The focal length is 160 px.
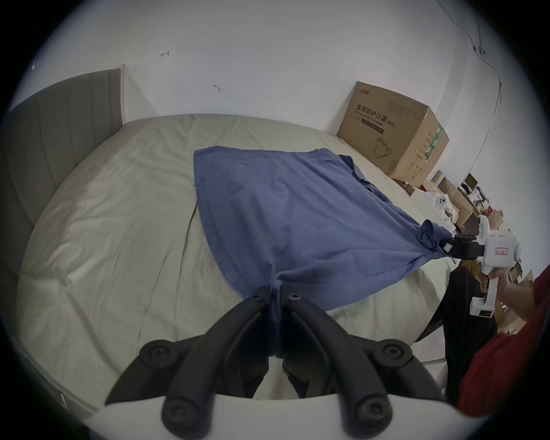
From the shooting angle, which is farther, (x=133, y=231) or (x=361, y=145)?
(x=361, y=145)

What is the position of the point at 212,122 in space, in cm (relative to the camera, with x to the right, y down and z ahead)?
(-29.3, -46.2, 64.2)

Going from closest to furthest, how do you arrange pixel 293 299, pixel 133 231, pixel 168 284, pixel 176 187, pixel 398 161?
1. pixel 293 299
2. pixel 168 284
3. pixel 133 231
4. pixel 176 187
5. pixel 398 161

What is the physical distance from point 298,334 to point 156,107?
1.142 metres

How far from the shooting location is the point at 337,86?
2.713ft

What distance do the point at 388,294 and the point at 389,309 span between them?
31 mm

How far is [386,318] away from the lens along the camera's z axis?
0.661ft

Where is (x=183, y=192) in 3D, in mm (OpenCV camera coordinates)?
(-184, -57, 290)

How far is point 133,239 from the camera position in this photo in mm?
194

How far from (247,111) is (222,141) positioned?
0.538 m

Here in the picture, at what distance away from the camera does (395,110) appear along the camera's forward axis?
2.062 ft

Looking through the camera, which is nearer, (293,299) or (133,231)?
(293,299)

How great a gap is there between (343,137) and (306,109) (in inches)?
14.34

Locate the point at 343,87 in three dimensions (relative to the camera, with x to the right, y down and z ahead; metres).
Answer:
(0.491, -0.957, 0.840)

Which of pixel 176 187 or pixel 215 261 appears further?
pixel 176 187

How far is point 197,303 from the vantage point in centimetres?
16.8

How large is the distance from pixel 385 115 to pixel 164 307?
1.233 metres

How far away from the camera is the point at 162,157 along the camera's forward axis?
0.359 m

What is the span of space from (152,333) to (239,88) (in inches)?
42.59

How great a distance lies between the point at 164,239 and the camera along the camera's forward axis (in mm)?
213

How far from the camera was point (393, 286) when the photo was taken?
0.254 meters

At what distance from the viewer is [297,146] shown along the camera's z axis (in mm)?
619

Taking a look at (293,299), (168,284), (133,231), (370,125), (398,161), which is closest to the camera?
(293,299)
